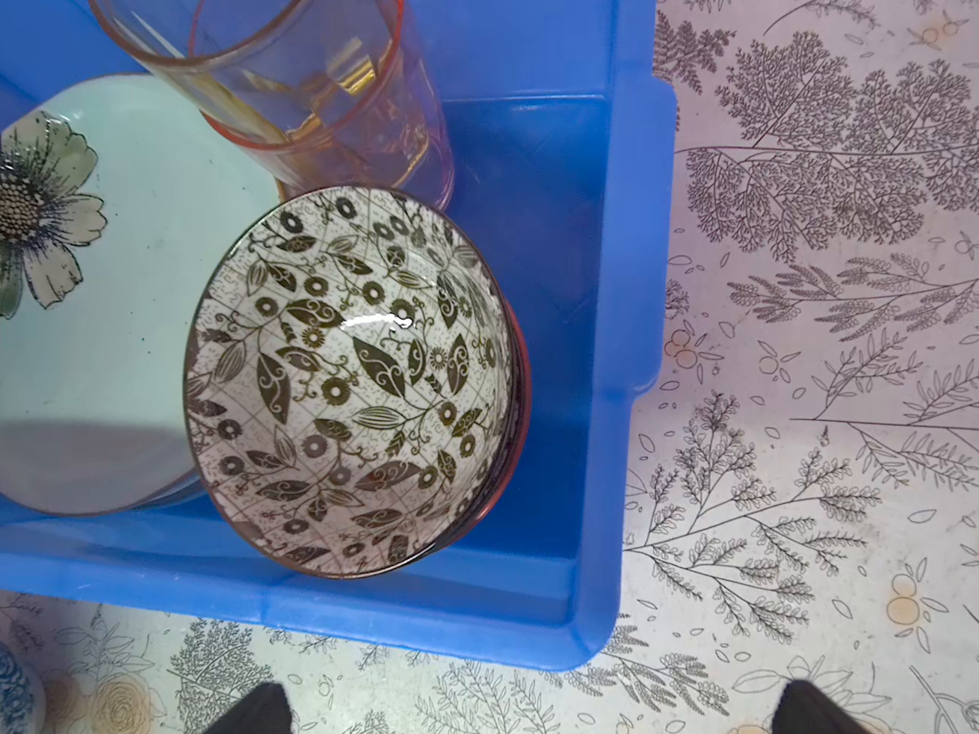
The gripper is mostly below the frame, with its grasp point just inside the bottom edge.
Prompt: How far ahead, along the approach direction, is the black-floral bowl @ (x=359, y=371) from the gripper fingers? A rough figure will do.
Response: around 14 centimeters

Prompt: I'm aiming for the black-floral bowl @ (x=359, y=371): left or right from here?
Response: left

